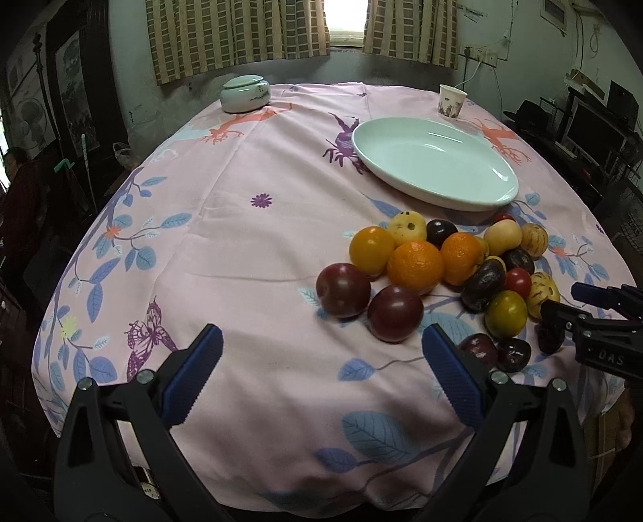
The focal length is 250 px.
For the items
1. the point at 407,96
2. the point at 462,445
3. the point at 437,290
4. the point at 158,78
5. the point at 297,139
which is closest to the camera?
the point at 462,445

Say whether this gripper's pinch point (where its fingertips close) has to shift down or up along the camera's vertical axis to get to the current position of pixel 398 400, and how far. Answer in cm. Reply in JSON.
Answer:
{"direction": "down", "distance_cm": 5.1}

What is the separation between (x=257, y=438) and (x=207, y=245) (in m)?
0.186

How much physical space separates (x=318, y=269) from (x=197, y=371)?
0.470 feet

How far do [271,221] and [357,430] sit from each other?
20.7 cm

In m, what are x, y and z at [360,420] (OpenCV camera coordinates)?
(0.023, 0.096, 0.119)

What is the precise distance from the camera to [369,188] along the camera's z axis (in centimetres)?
28.4

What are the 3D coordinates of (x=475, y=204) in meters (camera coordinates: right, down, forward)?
(0.161, -0.053, 0.219)

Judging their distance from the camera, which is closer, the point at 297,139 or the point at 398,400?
the point at 398,400

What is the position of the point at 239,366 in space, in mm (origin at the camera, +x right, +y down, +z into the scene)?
(-56, 76, 150)

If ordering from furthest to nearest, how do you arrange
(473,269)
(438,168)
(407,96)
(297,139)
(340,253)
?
1. (407,96)
2. (297,139)
3. (438,168)
4. (340,253)
5. (473,269)

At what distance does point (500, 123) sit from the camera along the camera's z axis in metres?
0.480

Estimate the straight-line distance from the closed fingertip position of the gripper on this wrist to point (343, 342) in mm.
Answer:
46

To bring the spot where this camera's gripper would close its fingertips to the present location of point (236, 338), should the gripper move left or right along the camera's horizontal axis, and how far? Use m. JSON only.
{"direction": "left", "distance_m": 0.062}

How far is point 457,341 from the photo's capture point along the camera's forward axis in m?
0.162

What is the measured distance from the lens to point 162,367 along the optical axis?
0.069 meters

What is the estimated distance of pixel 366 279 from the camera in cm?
17.4

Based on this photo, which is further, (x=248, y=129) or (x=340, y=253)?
(x=248, y=129)

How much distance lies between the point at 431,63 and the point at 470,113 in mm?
561

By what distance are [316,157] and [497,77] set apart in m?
1.393

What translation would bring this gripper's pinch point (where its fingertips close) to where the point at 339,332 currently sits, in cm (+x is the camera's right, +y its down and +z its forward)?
(1.3, 2.2, 4.3)

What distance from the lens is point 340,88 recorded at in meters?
0.608

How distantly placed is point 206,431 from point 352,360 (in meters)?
0.109

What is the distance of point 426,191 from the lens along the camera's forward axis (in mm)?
230

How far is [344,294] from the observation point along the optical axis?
16.4cm

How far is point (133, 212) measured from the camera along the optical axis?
0.895ft

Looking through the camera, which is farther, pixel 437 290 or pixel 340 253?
pixel 340 253
